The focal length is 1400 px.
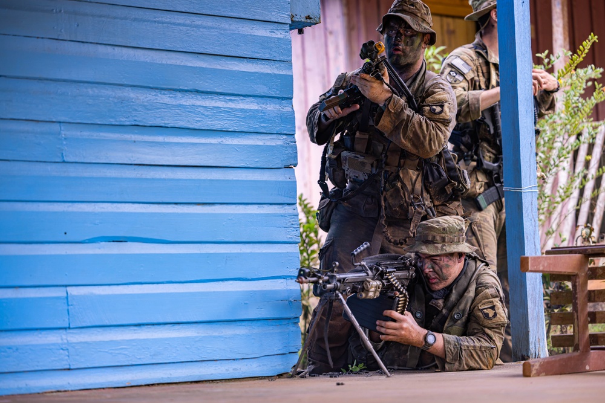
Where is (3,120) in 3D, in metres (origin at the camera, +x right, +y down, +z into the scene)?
(-1.26, -0.34, 5.90)

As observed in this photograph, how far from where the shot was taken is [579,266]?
6.95m

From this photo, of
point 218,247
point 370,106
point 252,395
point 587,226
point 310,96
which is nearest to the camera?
point 252,395

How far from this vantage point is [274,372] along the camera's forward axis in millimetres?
6914

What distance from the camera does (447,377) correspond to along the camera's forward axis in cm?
680

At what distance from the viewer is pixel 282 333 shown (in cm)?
700

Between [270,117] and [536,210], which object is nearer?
[270,117]

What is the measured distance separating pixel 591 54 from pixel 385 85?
1139 cm

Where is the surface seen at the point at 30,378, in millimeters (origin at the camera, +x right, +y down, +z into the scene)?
(-1132, 738, 5840)

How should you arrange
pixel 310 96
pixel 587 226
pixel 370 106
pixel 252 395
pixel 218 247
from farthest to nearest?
pixel 310 96 > pixel 587 226 > pixel 370 106 > pixel 218 247 > pixel 252 395

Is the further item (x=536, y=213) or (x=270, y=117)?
(x=536, y=213)

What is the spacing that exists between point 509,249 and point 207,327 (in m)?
2.68

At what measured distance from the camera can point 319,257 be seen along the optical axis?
9242 mm

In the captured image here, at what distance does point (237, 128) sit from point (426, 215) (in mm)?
2055

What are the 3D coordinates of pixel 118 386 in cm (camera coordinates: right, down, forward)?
(-81, 81, 615)

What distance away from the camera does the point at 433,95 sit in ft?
27.7

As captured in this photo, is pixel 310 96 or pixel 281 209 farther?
pixel 310 96

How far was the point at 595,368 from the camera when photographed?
686 centimetres

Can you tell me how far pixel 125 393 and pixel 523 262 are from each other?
194 centimetres

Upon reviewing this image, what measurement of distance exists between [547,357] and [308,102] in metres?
8.81

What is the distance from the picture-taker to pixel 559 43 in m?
17.8

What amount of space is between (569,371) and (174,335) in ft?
6.17

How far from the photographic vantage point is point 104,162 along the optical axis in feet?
20.7
